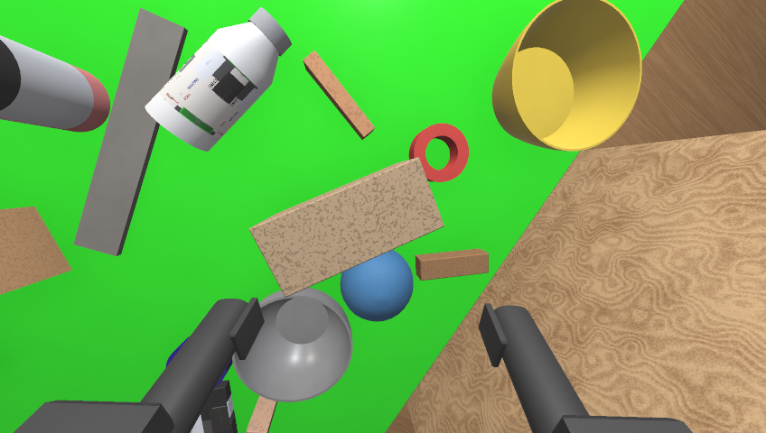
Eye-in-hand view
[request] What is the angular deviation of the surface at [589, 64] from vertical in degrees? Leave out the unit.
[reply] 18
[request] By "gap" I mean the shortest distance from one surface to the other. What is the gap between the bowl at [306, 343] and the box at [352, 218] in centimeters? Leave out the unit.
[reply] 1.2
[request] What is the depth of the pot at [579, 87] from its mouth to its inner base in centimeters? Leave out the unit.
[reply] 5.2
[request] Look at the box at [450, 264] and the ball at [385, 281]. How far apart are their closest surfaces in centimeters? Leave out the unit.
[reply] 1.5
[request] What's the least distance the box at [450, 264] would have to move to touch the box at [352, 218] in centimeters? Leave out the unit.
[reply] 4.2
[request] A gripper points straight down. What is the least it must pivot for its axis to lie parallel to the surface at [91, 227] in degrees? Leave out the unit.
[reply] 90
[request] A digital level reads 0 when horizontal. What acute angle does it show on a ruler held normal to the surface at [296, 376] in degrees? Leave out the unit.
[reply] 20
